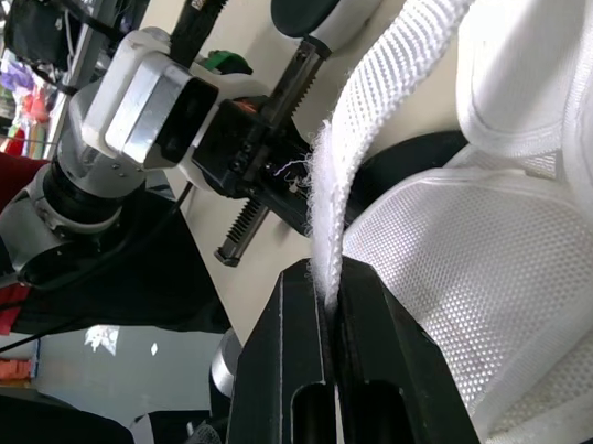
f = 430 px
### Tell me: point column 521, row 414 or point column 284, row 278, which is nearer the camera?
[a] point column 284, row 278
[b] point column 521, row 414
a

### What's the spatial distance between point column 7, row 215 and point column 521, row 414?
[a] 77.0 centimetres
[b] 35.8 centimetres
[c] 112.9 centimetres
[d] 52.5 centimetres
b

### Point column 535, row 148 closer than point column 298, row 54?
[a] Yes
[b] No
a

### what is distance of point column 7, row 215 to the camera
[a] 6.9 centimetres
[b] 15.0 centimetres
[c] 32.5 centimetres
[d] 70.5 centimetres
c

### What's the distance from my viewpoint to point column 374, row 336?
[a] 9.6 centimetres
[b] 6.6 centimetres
b

